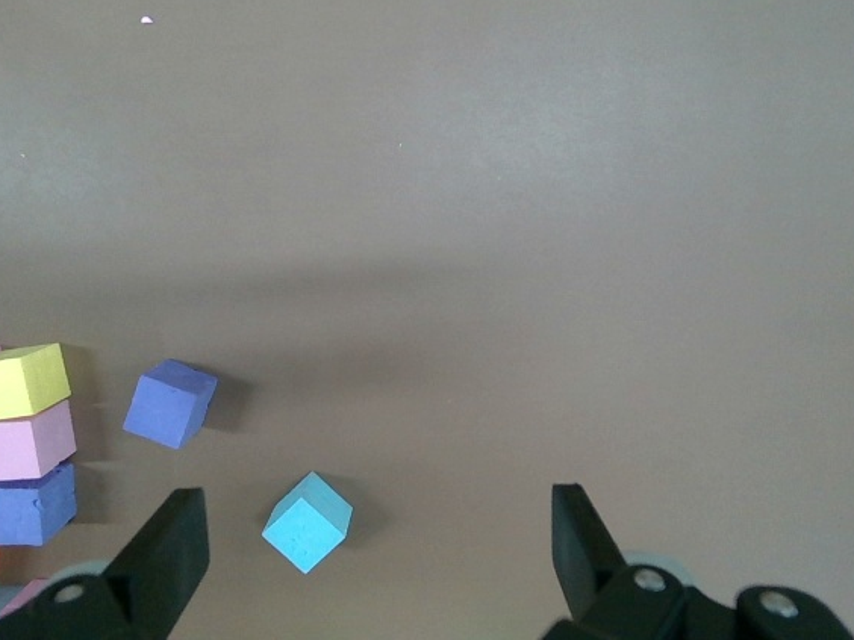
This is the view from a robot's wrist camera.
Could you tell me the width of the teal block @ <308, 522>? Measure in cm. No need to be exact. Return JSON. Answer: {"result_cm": 8}
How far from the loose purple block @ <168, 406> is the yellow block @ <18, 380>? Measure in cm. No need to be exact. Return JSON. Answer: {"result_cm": 15}
